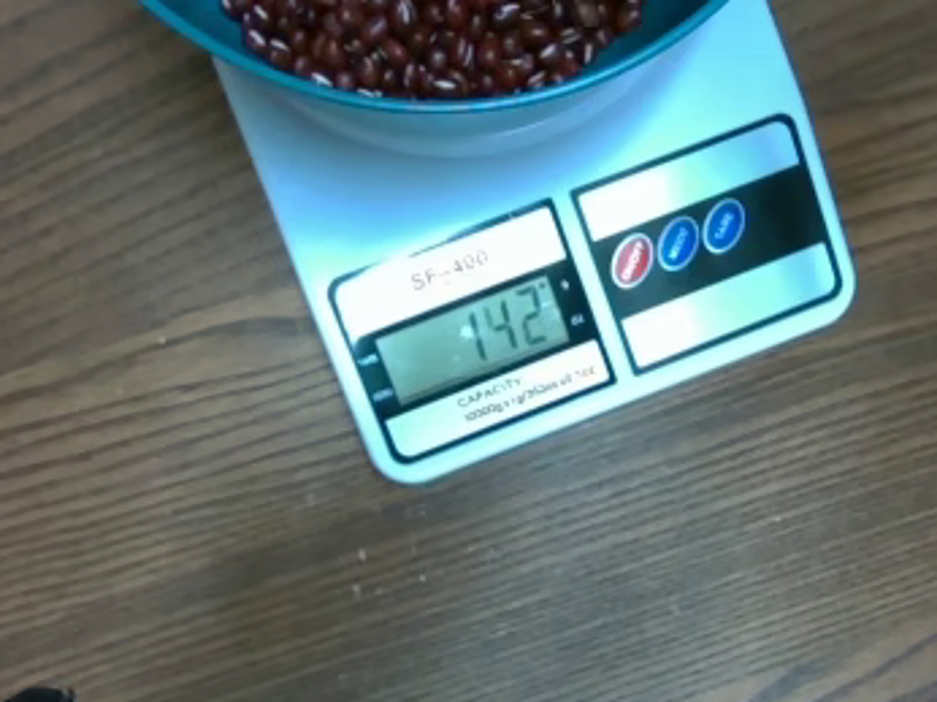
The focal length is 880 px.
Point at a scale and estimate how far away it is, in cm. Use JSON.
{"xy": [545, 277], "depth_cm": 25.0}
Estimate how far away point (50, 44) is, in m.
0.26
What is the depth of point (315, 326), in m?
0.27
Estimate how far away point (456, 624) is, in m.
0.27
